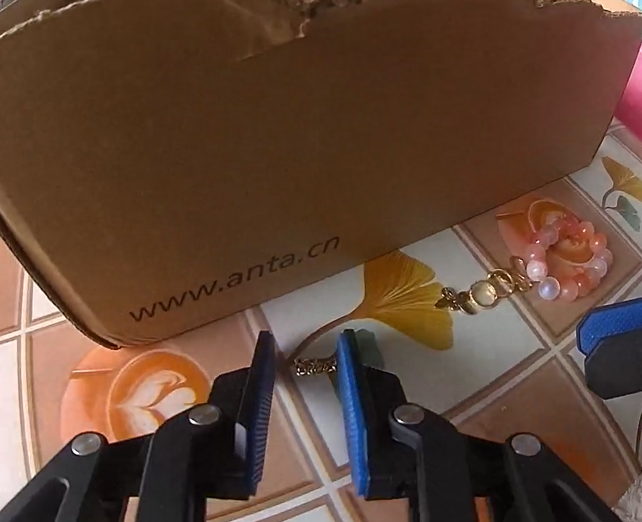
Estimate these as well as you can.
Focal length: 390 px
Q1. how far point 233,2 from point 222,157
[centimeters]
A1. approx. 3.7 cm

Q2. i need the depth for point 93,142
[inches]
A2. approx. 2.6 in

